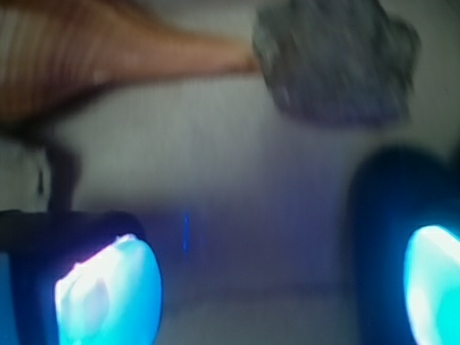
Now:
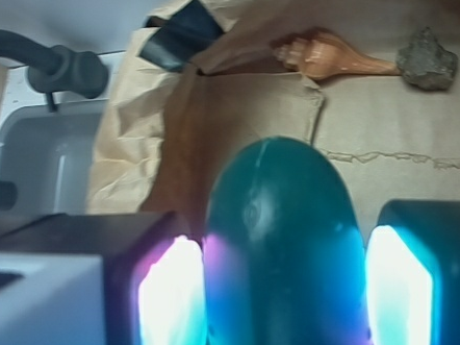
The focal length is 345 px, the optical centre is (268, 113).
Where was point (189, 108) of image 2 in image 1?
out of view
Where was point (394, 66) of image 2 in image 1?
[250, 54]
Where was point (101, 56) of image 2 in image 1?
out of view
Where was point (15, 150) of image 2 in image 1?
out of view
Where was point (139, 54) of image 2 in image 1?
out of view
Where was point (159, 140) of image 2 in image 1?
out of view
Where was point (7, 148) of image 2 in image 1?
out of view
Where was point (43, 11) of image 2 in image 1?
out of view
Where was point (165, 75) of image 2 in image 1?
out of view
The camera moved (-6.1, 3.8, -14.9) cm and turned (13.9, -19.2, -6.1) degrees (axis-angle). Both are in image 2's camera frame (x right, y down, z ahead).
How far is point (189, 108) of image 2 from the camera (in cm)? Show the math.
Same point in image 1: out of view, so can't triangulate
Depth ≈ 25.8 cm
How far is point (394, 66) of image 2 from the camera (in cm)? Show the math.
Same point in image 1: (250, 54)
Lens distortion: small
With the camera's turn undone = (250, 54) rotated by (-13.9, 19.2, 6.1) degrees = (370, 143)
Disparity in y = 143 − 66 = 77 px
Pixels from centre = 143 − 113 = 30 px
Depth = (focal length × move down − pixels from centre × move ahead) / disparity = (345 × 3.8 − 30 × (-14.9)) / 77 = (1311 − (-447)) / 77 = 1758 / 77 = 22.8 cm
